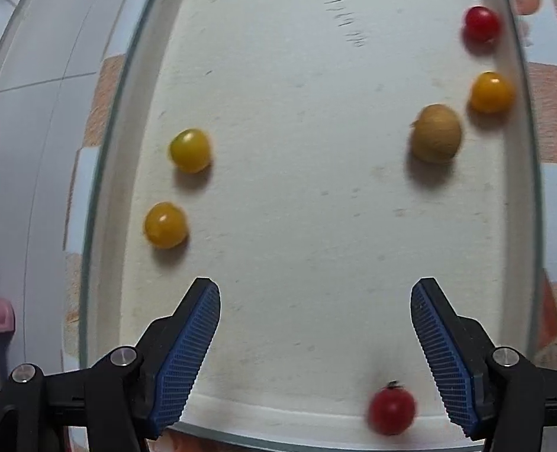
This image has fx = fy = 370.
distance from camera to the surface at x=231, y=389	7.0 in
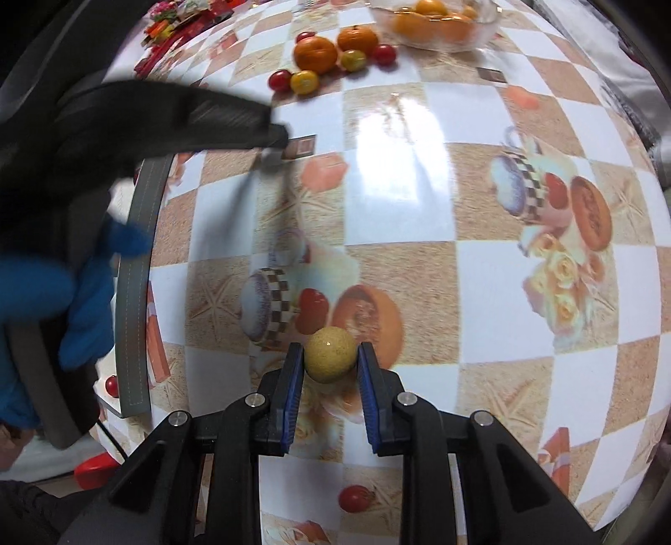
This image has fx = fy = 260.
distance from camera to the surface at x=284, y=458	5.6 in
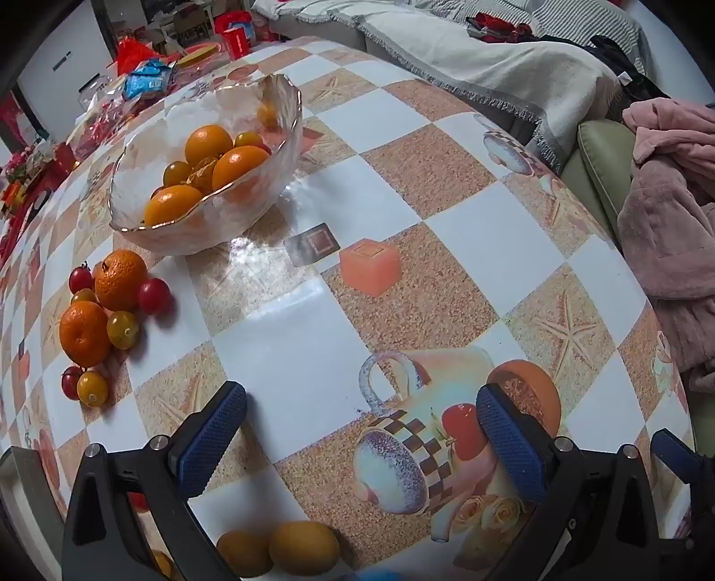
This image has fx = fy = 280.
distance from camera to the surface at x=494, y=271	5.1 in
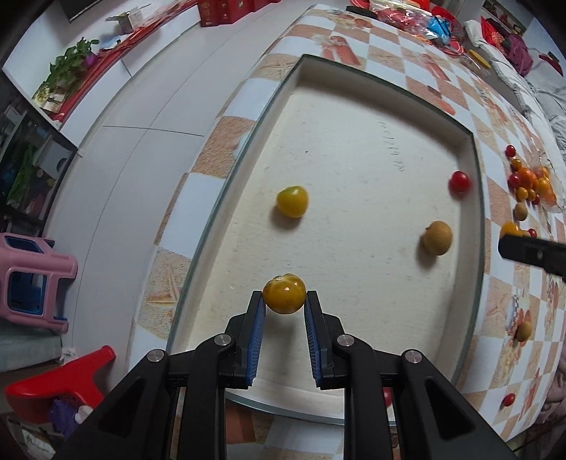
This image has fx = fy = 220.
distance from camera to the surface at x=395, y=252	6.3 in
